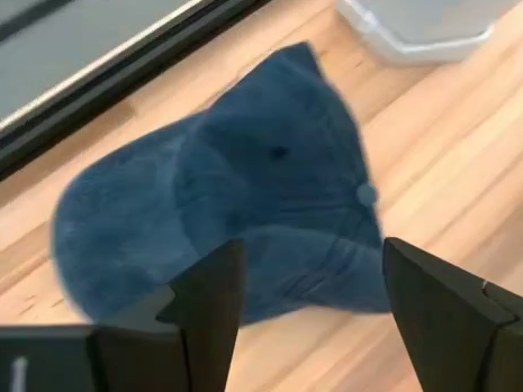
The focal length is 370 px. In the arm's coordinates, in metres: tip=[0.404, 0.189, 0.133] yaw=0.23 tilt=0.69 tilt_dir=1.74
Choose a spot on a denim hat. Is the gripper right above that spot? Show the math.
Denim hat: at (249, 173)
Going straight down, the gripper lands at: (295, 284)
Gap right in the image: about -0.026 m
Gap up in the image: about 0.061 m
Image right, in the arm's axes = (cos(yaw), sin(yaw)) = (cos(0.23), sin(0.23)) = (0.974, 0.228)
Image up, in the arm's axes = (-sin(yaw), cos(yaw)) = (-0.228, 0.974)
Move = gap right * image right + gap up * image up = -0.026 * (0.974, 0.228) + 0.061 * (-0.228, 0.974) = (-0.039, 0.053) m
New position = tip + move = (0.404, 0.189) + (-0.039, 0.053) = (0.365, 0.242) m
Distance to move = sqrt((-0.039)^2 + 0.053^2) = 0.066 m
Lined up (within 0.02 m)? 0.066 >= 0.02, so no
